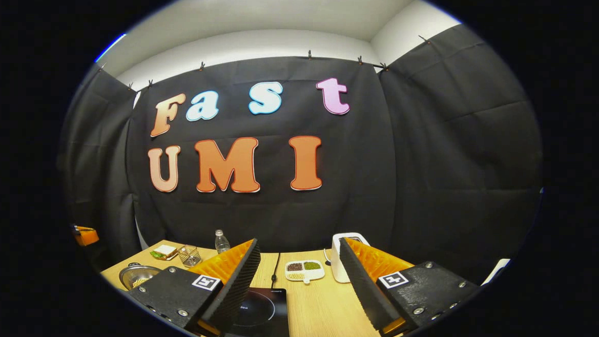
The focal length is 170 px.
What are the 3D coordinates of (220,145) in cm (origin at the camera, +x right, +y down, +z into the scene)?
(-38.2, -13.5, 75.0)

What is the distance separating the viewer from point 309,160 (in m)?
0.767

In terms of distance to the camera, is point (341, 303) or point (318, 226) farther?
point (318, 226)

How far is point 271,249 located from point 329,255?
292mm

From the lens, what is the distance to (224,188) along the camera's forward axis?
740mm

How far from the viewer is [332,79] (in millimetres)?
793

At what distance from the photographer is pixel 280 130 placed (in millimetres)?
765

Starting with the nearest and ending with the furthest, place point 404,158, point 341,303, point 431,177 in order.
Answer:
point 341,303 < point 431,177 < point 404,158

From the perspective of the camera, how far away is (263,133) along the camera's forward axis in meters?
0.761

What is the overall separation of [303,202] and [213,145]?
1.762ft

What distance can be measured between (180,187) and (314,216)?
2.384ft

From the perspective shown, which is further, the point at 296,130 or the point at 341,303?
the point at 296,130

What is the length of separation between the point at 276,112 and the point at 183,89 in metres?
0.666

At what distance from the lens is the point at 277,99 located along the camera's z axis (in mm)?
773

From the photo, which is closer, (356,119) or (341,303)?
(341,303)

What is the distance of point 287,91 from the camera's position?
778 millimetres

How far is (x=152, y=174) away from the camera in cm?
72.8

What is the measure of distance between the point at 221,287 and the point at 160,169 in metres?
1.024

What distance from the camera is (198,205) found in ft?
2.419

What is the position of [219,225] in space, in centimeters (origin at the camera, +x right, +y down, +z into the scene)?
(-40.3, 32.0, 73.7)

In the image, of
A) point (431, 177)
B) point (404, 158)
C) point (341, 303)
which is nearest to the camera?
point (341, 303)

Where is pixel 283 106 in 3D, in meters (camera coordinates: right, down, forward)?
(-0.074, -0.343, 0.773)

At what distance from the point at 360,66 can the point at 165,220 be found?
1.598 meters
